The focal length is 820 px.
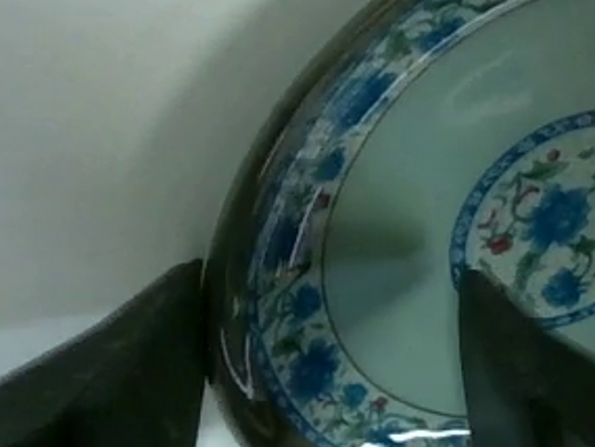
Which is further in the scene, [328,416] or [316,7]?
[328,416]

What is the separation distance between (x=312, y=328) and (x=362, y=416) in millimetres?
27

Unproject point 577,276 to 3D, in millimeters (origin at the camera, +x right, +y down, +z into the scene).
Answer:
(59, 11, 168)

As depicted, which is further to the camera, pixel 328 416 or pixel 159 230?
pixel 328 416

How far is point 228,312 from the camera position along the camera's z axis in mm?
146

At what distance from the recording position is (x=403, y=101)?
0.449ft

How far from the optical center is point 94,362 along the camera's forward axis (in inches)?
3.92

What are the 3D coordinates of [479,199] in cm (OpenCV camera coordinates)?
(3.5, -0.5, 15.3)

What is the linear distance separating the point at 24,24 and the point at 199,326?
53 mm

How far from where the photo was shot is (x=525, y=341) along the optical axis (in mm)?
103

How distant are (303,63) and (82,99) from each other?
0.04 metres

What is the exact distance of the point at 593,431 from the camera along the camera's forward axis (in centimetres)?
7.3

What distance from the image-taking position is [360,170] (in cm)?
14.3

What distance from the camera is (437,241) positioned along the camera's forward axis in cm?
15.7

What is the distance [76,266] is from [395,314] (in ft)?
0.20

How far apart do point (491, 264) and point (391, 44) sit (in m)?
0.06

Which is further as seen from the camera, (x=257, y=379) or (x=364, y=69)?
(x=257, y=379)

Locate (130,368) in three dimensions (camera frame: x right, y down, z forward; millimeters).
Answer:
(-19, 17, 99)

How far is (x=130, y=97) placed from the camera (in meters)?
0.13

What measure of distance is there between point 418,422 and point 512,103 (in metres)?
0.07

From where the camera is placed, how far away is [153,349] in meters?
0.11
